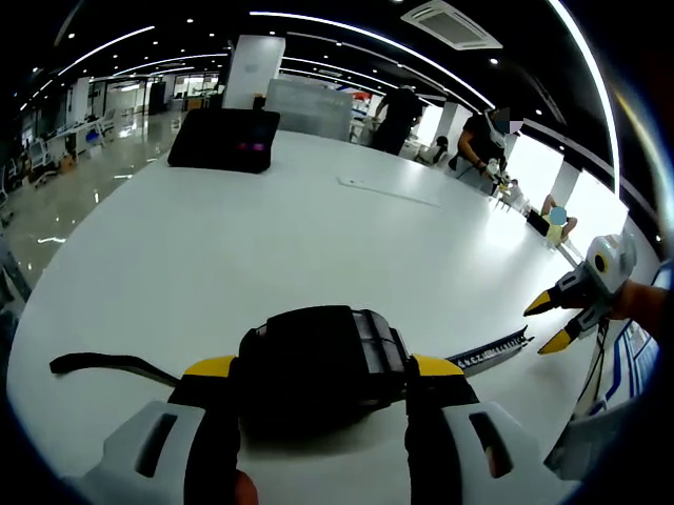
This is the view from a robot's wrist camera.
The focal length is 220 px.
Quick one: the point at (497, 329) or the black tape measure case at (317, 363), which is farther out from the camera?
The point at (497, 329) is the farther one.
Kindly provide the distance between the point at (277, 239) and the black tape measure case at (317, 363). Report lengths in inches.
It's about 8.2in.
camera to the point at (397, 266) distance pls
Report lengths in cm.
28.2cm.
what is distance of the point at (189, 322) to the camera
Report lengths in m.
0.150m, roughly.
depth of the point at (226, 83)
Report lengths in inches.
The camera is 134.7in from the point at (226, 83).
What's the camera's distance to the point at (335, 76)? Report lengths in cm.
Maybe 478.7cm.
